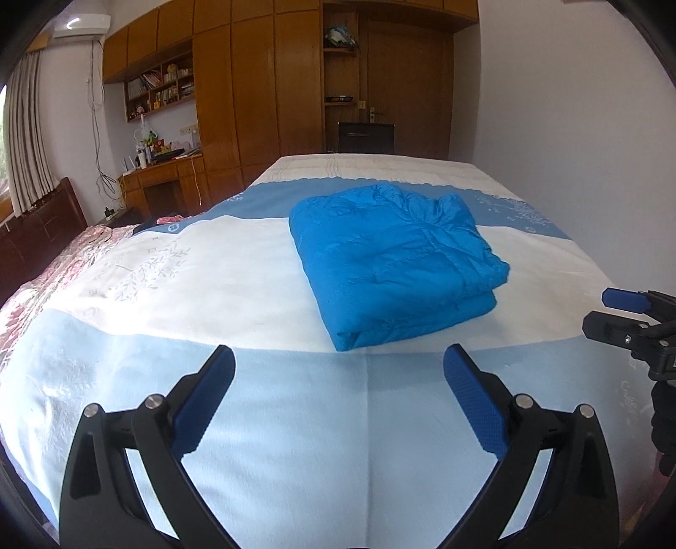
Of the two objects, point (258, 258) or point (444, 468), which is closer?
point (444, 468)

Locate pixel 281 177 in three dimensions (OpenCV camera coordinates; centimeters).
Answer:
(-20.6, -36.6, 88.3)

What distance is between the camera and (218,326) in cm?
32.5

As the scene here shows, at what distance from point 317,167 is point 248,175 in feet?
4.70

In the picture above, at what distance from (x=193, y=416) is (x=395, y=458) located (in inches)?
6.78

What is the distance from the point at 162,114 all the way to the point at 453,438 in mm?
3479

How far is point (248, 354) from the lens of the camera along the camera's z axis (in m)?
0.28

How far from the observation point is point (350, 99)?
1911 mm

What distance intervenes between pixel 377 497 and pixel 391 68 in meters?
3.04

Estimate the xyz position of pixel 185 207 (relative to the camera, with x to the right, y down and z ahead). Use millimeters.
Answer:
(-1555, -714, 2259)

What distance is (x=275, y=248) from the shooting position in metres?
0.48

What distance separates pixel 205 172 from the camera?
80.82 inches

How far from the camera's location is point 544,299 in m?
0.35

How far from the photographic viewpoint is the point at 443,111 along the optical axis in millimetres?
2303

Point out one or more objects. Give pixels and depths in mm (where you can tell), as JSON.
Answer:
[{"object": "blue padded garment", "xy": [393, 258]}, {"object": "wooden wardrobe wall", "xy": [258, 85], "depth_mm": 1601}, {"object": "bed", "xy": [262, 422], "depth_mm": 206}]

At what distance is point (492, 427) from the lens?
0.06 metres

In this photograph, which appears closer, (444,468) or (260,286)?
(444,468)

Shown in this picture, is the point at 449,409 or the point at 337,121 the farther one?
the point at 337,121
